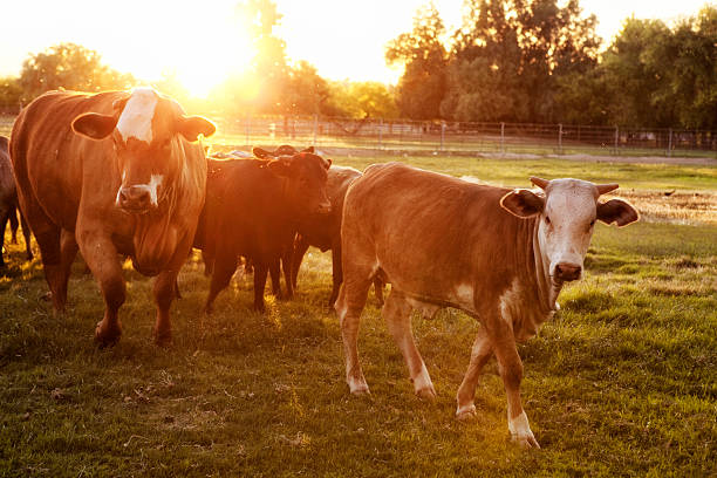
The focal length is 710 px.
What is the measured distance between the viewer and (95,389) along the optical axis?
17.9ft

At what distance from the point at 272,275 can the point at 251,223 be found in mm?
809

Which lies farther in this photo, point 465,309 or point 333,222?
point 333,222

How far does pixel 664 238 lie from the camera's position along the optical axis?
526 inches

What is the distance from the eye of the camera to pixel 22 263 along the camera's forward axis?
994 centimetres

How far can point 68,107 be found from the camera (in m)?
7.20

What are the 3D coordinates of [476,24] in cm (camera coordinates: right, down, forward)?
(1157, -2112, 6956)

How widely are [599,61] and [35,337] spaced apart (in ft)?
211

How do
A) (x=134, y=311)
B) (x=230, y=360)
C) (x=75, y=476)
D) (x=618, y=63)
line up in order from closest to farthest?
1. (x=75, y=476)
2. (x=230, y=360)
3. (x=134, y=311)
4. (x=618, y=63)

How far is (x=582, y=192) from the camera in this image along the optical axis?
4617mm

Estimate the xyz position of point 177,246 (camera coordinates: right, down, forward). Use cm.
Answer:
(-166, 7, 650)

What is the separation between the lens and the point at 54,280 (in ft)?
24.5

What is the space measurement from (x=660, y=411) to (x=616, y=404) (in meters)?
0.32

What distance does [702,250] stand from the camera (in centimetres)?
1200

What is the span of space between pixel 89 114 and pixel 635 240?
1044cm

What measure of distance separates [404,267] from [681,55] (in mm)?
53853

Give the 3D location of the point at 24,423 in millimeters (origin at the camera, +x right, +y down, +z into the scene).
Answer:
(-2255, 1244, 4773)

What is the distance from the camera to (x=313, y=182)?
8117mm

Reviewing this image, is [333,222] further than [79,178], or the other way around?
[333,222]

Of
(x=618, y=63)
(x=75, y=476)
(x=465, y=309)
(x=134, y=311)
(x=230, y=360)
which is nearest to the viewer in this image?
(x=75, y=476)

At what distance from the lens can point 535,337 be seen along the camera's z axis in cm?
707

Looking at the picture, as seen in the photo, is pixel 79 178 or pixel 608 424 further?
pixel 79 178

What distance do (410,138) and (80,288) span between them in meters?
40.7
